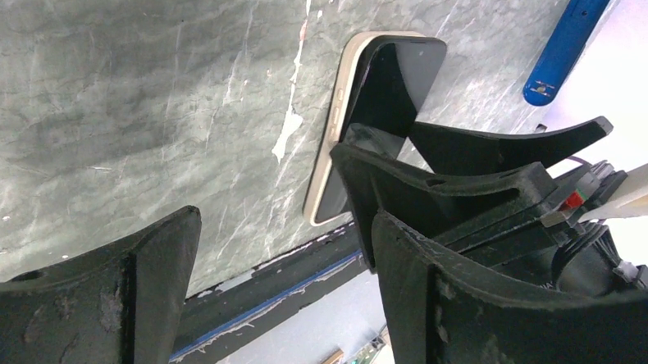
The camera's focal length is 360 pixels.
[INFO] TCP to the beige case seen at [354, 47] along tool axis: 4 inches.
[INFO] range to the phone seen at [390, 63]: 8 inches.
